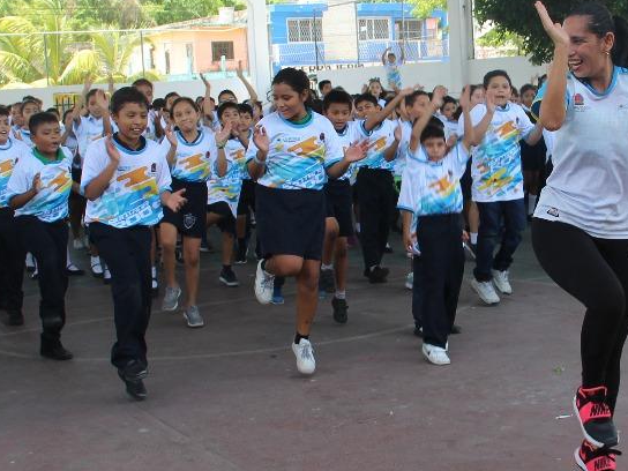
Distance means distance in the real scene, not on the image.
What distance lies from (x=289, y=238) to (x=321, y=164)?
0.54m

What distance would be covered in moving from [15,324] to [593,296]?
5.89 metres

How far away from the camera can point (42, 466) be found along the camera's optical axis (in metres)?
5.67

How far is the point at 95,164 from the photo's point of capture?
7166 millimetres

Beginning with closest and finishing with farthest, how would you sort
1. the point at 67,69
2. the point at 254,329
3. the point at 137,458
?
the point at 137,458, the point at 254,329, the point at 67,69

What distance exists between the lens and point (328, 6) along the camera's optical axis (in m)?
40.8

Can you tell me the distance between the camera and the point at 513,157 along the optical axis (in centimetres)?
927

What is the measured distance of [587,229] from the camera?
15.6 feet

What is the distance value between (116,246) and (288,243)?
3.18 ft

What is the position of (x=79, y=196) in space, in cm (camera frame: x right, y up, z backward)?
(-242, 40, -1341)

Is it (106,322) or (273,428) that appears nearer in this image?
(273,428)

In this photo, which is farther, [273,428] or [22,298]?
[22,298]

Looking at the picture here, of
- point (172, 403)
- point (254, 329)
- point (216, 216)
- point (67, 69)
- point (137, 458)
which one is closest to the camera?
point (137, 458)

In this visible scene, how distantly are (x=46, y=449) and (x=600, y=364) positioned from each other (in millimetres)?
2677

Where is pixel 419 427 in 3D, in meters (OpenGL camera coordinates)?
(0.50, -0.91, -5.89)

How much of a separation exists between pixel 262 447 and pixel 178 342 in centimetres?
293

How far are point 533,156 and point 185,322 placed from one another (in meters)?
5.52

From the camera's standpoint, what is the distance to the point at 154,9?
62782mm

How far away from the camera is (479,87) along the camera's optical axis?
9.98m

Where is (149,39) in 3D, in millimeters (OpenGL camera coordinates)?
(-4556, 5477, -35932)

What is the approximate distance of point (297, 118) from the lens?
7.61m

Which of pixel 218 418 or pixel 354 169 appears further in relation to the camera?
pixel 354 169

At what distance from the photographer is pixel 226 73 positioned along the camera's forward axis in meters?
35.2
